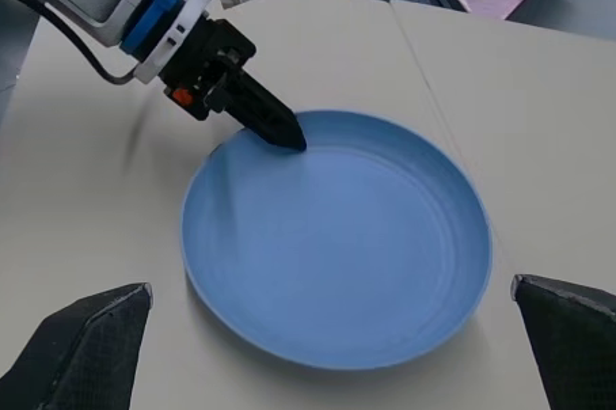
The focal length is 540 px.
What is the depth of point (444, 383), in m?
0.327
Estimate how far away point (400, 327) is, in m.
0.332
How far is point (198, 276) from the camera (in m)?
0.313
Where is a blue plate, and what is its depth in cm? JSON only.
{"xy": [339, 254], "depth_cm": 36.5}
